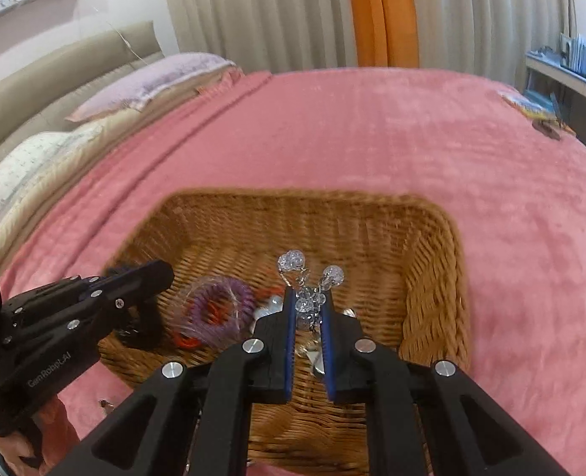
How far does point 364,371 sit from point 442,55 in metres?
1.943

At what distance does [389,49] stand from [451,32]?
0.469 metres

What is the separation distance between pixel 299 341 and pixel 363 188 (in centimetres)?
20.6

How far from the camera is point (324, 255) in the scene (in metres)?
0.227

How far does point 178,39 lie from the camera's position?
1534mm

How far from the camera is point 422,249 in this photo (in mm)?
176

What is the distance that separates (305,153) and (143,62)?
1.458m

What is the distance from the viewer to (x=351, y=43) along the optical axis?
1.326 meters

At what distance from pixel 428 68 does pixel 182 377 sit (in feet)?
6.409

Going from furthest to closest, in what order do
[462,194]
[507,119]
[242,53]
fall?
[242,53] > [507,119] > [462,194]

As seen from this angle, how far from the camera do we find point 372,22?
3.883ft

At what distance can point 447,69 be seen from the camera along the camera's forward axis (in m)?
1.252

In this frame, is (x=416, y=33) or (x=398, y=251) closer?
(x=398, y=251)

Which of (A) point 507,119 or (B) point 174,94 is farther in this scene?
(B) point 174,94

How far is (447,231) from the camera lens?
153 millimetres

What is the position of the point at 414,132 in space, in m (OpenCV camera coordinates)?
(0.216, -0.190, 0.403)

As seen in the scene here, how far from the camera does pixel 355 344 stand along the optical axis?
80 millimetres

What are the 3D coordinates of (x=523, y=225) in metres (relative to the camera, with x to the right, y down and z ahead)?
(0.262, -0.012, 0.210)

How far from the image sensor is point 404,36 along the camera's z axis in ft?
3.910

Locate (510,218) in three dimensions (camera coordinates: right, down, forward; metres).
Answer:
(0.249, -0.022, 0.222)

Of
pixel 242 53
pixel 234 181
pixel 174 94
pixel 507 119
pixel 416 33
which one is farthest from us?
pixel 242 53

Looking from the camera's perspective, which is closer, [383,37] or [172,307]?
[172,307]

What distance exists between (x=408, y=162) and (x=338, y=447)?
34.7 cm
